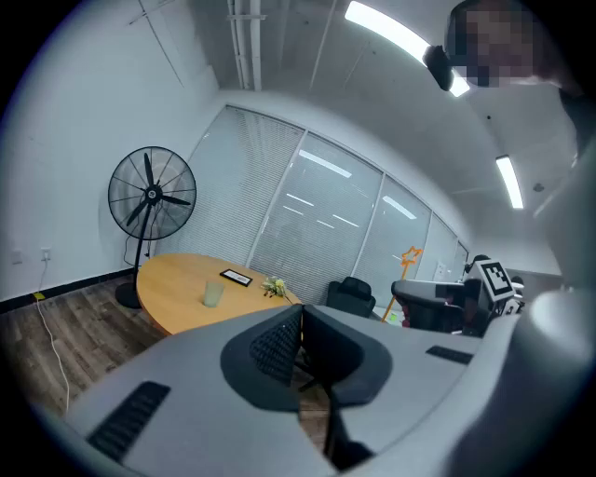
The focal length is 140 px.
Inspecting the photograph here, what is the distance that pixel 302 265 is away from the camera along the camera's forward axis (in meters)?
1.41

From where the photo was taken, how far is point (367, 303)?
125.3 centimetres

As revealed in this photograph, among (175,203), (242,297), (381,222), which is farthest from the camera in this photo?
(381,222)

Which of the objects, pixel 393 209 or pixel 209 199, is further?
pixel 393 209

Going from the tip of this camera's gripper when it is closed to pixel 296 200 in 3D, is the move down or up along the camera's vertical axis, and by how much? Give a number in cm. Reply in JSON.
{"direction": "up", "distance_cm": 42.5}

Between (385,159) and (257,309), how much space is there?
217.2cm

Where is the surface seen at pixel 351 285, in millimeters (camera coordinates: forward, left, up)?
(1316, -522, -484)

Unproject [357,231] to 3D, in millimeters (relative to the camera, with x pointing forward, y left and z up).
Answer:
(1504, -646, 64)

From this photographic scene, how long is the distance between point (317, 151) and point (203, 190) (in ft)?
4.25

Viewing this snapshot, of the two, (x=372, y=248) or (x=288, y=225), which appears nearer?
(x=288, y=225)

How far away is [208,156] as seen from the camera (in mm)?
1249

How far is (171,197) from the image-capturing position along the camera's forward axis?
94.9cm

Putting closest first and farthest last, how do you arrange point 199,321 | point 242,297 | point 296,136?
point 199,321 → point 242,297 → point 296,136

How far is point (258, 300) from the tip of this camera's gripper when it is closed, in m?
0.75

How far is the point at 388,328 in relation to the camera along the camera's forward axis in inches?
2.47

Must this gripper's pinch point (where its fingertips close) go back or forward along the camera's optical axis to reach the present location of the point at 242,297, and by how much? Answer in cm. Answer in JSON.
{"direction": "forward", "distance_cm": 58.9}

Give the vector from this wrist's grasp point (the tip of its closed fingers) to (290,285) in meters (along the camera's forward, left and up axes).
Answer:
(1.288, 0.103, -0.445)

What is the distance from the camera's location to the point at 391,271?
1583 millimetres

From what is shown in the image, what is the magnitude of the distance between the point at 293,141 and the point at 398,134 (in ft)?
5.50

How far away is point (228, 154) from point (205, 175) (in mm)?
337

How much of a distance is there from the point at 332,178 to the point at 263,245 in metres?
1.03

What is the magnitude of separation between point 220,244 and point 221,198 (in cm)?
46.0

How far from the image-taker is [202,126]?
1.17 meters

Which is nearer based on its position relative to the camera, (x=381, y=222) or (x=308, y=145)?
(x=308, y=145)

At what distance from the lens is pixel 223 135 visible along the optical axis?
1.27 m

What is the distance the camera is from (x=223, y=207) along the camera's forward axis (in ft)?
4.23

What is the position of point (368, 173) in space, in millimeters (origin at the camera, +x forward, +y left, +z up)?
(1530, -841, 775)
